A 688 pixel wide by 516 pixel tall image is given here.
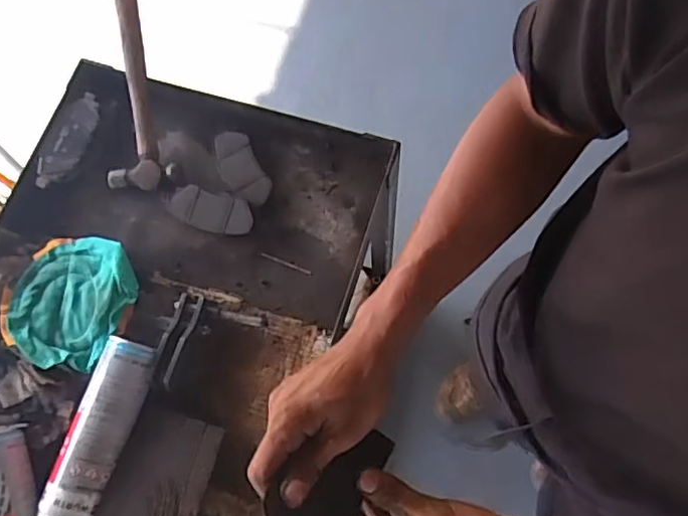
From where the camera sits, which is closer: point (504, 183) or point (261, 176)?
point (504, 183)

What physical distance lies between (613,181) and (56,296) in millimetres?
659

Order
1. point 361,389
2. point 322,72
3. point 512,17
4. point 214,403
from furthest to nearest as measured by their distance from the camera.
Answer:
point 512,17 > point 322,72 > point 214,403 > point 361,389

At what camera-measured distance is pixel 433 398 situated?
1444 millimetres

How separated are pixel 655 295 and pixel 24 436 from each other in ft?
2.209

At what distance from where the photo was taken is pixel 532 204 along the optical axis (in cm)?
51.0

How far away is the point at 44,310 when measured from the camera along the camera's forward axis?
2.376ft

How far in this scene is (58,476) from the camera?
645mm

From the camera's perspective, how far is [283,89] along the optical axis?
1831mm

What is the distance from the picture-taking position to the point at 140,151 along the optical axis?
758mm

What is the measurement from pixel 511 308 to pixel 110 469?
1.509 feet

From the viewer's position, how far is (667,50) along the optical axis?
0.772 ft

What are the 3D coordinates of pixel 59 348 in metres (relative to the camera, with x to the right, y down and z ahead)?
(-0.338, 0.106, 0.713)

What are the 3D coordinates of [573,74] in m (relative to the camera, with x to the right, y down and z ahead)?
(0.144, -0.115, 0.355)

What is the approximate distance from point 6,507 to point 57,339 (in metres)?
0.180

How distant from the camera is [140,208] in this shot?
772 millimetres

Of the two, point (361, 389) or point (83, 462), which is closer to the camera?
point (361, 389)

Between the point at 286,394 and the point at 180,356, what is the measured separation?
0.938ft

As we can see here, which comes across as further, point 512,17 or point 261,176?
point 512,17

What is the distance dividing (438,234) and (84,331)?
464 mm

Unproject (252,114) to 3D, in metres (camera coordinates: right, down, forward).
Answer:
(-0.121, -0.192, 0.768)

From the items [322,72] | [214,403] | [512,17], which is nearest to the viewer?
[214,403]

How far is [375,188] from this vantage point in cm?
75.7
